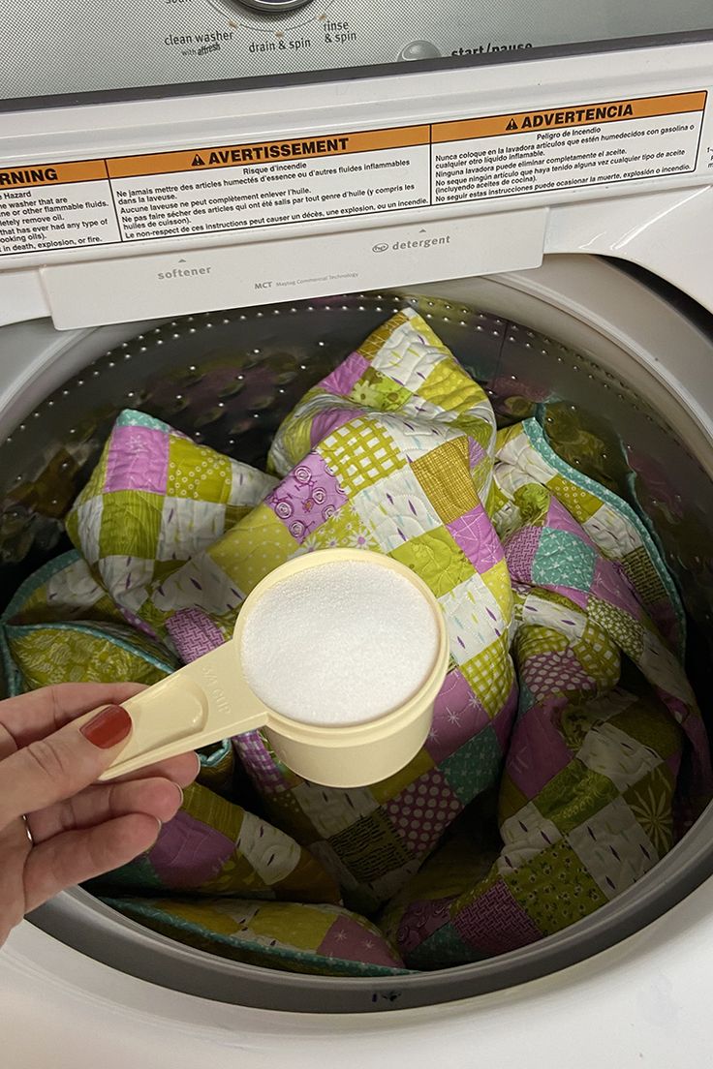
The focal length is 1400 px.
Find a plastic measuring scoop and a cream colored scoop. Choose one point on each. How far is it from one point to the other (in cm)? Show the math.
Plastic measuring scoop: pixel (241, 710), depth: about 61.1 cm
Cream colored scoop: pixel (295, 722), depth: about 61.6 cm
Gap in the image plane: about 2.4 cm
Depth gap = 61.6 - 61.1 = 0.5 cm
Total distance = sqrt(gap in the image plane^2 + depth gap^2) = sqrt(2.4^2 + 0.5^2) = 2.5 cm
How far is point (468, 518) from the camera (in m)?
0.79
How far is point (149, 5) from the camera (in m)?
0.60
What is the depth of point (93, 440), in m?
0.84
